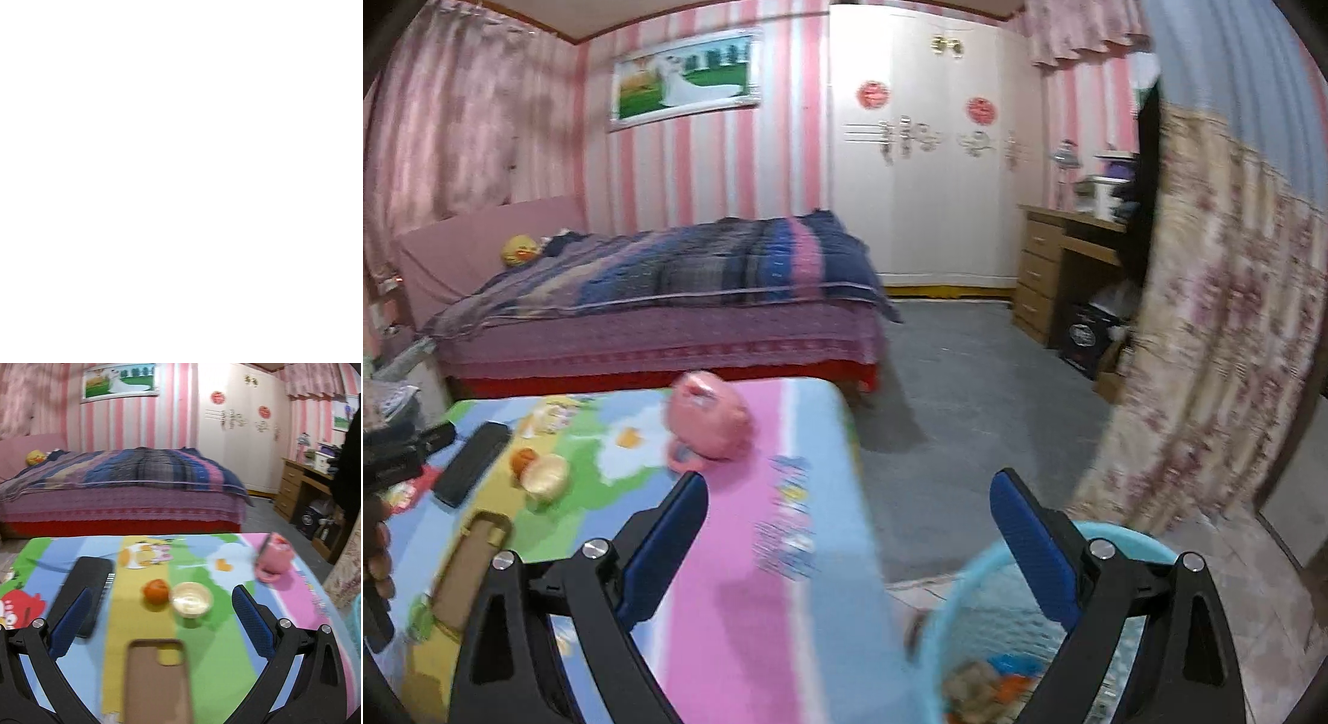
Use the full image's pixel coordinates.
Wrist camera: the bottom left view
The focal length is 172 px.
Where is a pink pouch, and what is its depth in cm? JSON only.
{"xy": [274, 557], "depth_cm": 27.2}
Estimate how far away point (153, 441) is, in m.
2.505
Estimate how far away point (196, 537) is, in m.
0.397
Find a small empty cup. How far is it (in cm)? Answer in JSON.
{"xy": [191, 599], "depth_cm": 25.0}
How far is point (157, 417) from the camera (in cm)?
227.1
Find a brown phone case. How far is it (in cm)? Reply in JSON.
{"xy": [158, 676], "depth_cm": 15.7}
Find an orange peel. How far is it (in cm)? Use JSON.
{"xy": [156, 590], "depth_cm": 24.8}
